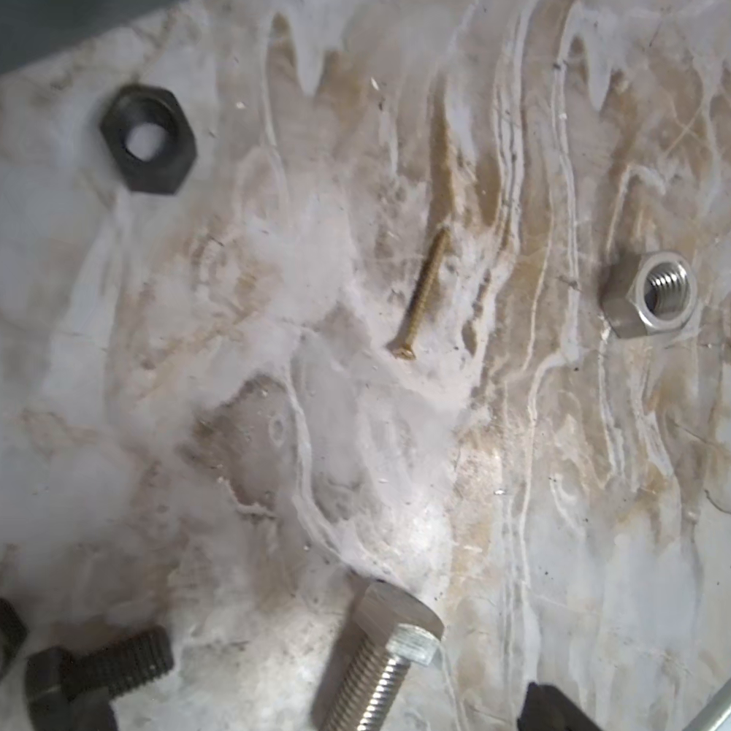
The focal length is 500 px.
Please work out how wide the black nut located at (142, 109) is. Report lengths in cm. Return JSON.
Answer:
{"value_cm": 2.1}
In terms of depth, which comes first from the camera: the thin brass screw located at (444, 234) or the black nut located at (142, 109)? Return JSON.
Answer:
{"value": "black nut"}
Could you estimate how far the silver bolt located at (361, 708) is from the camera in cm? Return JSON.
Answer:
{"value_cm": 14.2}
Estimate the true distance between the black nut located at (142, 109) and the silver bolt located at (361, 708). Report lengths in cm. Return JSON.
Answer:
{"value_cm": 16.3}
